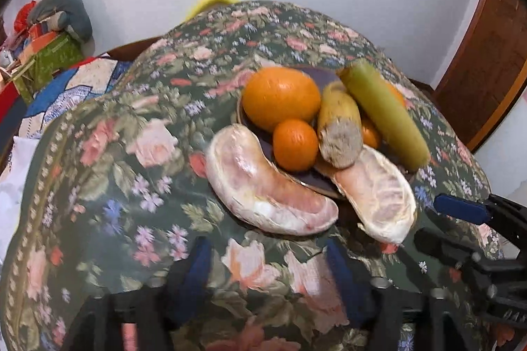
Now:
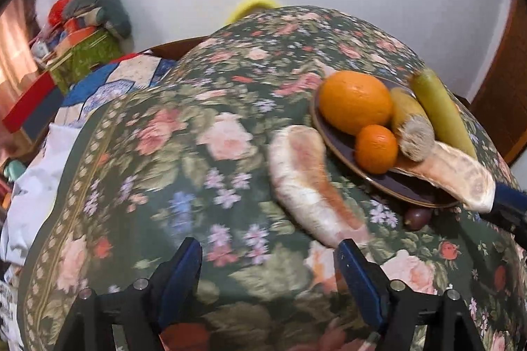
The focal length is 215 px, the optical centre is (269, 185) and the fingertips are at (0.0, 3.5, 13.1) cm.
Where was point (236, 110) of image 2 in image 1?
[166, 115]
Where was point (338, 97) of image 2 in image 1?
[262, 96]
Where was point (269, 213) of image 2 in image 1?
[190, 214]
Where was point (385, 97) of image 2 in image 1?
[313, 94]
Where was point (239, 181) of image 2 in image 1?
[162, 185]
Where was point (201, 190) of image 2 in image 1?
[128, 196]
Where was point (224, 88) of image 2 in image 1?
[159, 93]
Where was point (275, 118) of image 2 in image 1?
[201, 120]
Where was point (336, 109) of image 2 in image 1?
[259, 108]
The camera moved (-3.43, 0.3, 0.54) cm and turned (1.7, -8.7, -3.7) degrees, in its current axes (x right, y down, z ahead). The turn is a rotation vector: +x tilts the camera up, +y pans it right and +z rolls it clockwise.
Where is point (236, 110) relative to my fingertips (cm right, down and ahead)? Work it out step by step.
Same point in image 1: (166, 115)
Lens distortion: too large to triangulate
Depth: about 18.5 cm
Right of the camera: about -3.0 cm
Down from the camera: about -6.8 cm
From the fingertips = (right, down, depth) - fingertips = (-3.0, -6.8, 18.5) - (0.0, 3.5, 13.1) = (-3.0, -10.3, 5.4) cm
Would the fingertips close on that exact spot? no
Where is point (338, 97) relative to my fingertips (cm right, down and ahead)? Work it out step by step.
Same point in image 1: (262, 96)
Lens distortion: too large to triangulate
Depth: about 14.8 cm
Right of the camera: about 5.3 cm
Down from the camera: about -6.7 cm
From the fingertips = (right, down, depth) - fingertips = (5.3, -6.7, 14.8) - (0.0, 3.5, 13.1) = (5.3, -10.2, 1.7) cm
Would the fingertips close on that exact spot? no
